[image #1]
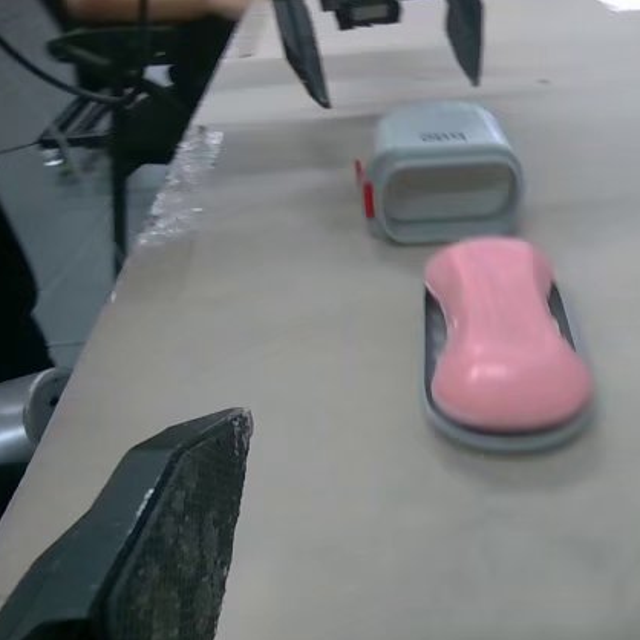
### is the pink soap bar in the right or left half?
right

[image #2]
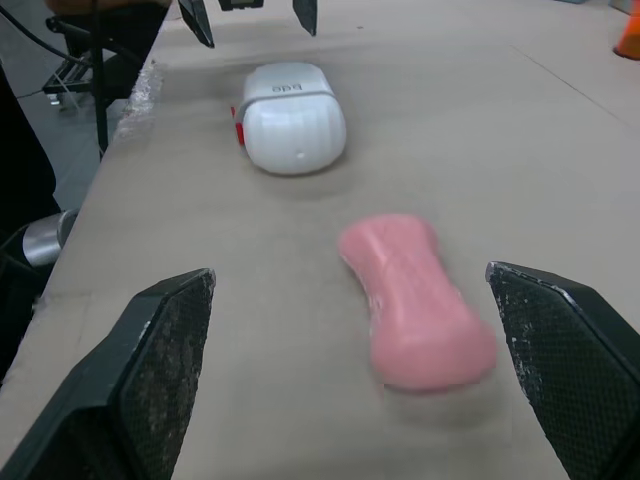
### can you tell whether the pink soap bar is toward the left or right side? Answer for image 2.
right

